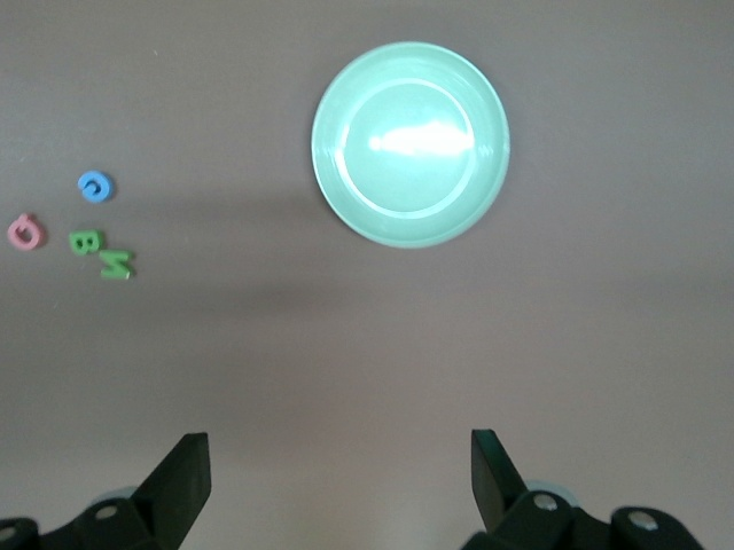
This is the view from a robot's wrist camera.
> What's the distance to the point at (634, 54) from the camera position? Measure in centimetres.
44.7
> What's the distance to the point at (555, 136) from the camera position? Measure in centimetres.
46.5
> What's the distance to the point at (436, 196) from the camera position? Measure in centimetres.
47.3
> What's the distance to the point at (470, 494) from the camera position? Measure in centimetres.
57.0
